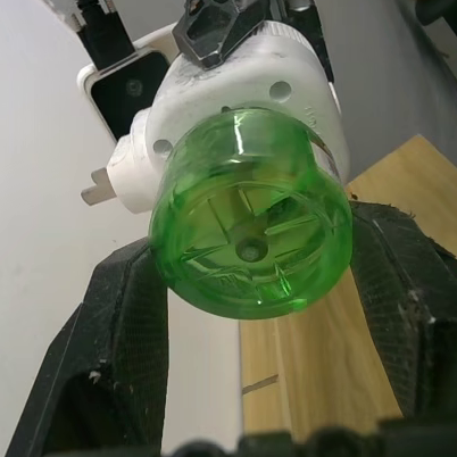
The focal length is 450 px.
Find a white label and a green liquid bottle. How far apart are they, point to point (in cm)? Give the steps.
White label: at (333, 171), depth ≈ 9.7 cm
Green liquid bottle: at (252, 218), depth ≈ 9.4 cm
Gap across the image ≈ 2.1 cm
Depth gap = 9.7 - 9.4 = 0.3 cm
Total distance = √(gap across the image² + depth gap²) = √(2.1² + 0.3²) = 2.1 cm
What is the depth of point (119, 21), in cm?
19.0
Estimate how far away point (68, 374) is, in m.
0.063
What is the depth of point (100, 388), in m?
0.064
